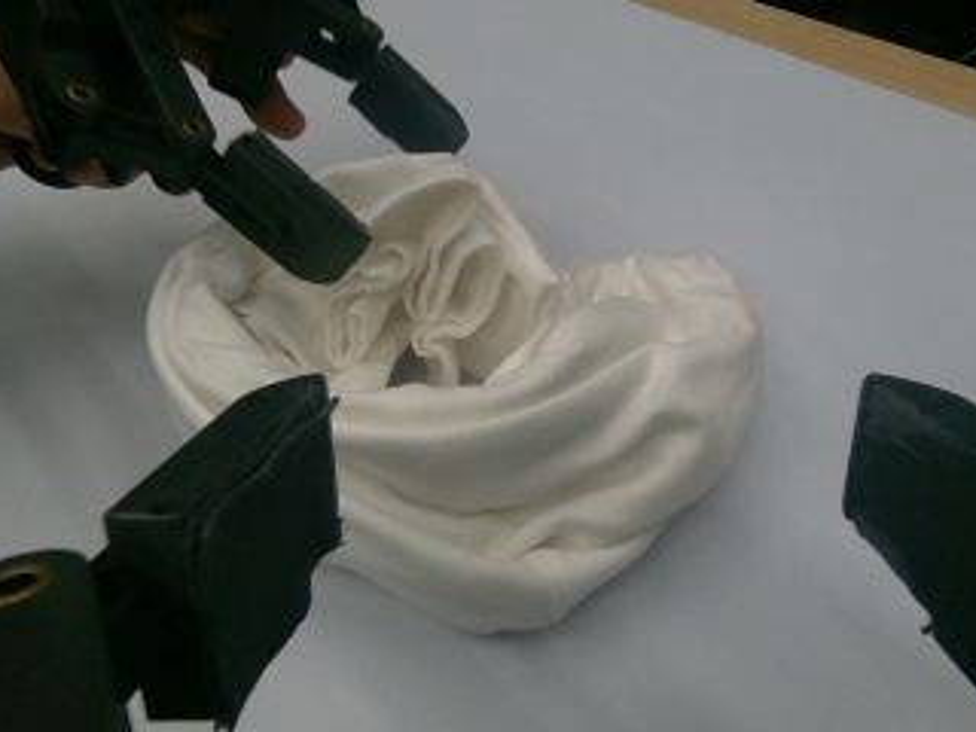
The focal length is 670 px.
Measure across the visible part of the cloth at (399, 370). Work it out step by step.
Physical size ≈ 16.2 cm
Opposite edges: (159, 275), (704, 491)
Apparent size = √((704 - 159)² + (491 - 275)²) = 586 px
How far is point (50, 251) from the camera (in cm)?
29.9
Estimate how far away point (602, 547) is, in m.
0.172
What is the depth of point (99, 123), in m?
0.156
